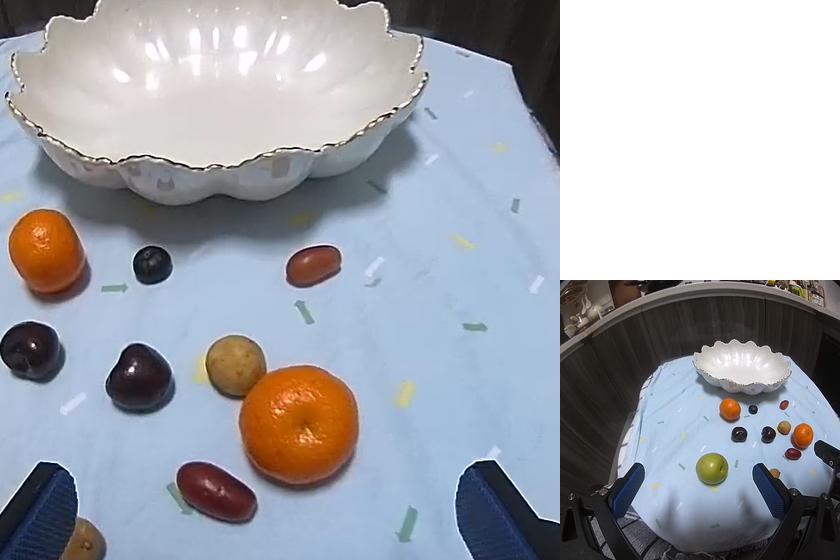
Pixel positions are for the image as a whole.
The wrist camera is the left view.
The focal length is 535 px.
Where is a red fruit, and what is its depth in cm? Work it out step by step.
Pixel: (217, 490)
Edge pixels: (178, 469), (253, 517)
Apparent size = √((253 - 178)² + (517 - 469)²) = 89 px
Actual size ≈ 3.5 cm
Distance = focal length · actual size / apparent size = 535 · 3.5 / 89 = 21.0 cm
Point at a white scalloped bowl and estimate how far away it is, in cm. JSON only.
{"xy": [215, 105], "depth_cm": 37.9}
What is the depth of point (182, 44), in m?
0.411
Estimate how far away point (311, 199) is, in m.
0.322
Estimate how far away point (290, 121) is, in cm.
36.8
